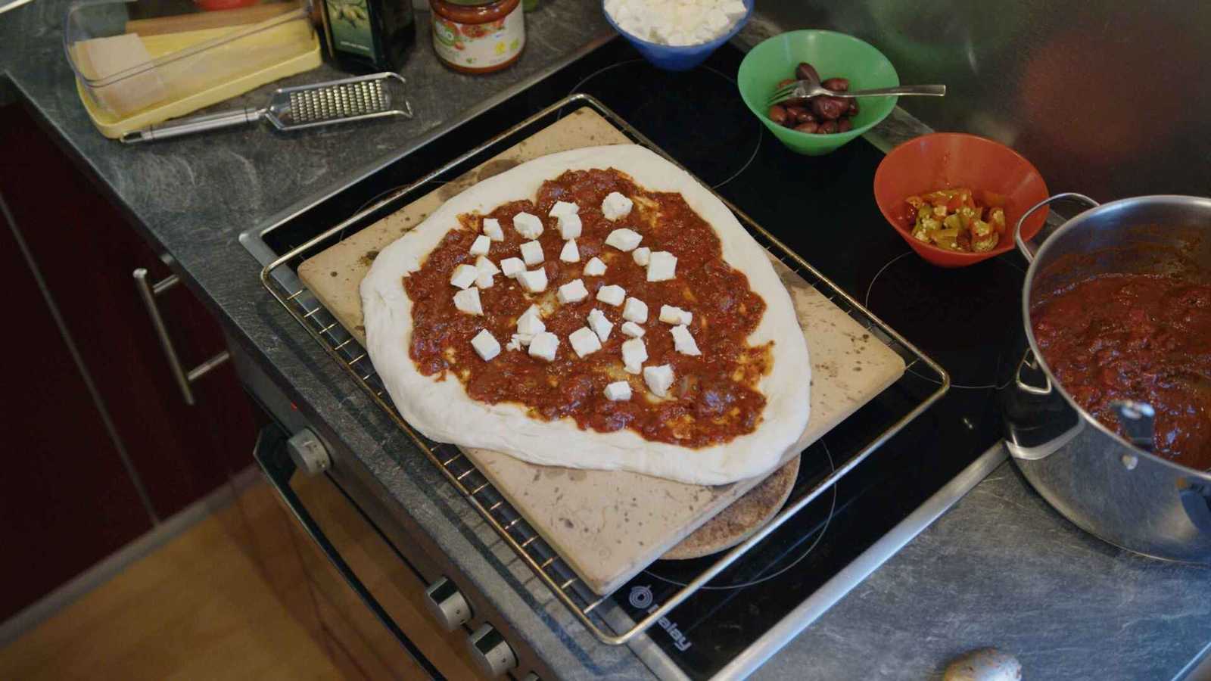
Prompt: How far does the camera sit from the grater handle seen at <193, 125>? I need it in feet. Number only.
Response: 4.7

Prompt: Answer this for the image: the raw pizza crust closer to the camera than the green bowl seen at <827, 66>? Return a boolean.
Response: True

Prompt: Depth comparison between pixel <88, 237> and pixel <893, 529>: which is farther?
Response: pixel <88, 237>

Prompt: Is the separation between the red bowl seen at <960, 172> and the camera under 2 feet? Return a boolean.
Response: False

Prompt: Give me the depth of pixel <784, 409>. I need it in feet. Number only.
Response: 4.1

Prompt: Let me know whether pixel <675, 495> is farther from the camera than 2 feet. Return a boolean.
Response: True

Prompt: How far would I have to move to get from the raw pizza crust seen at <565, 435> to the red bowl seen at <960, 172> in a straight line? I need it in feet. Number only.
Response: 1.3

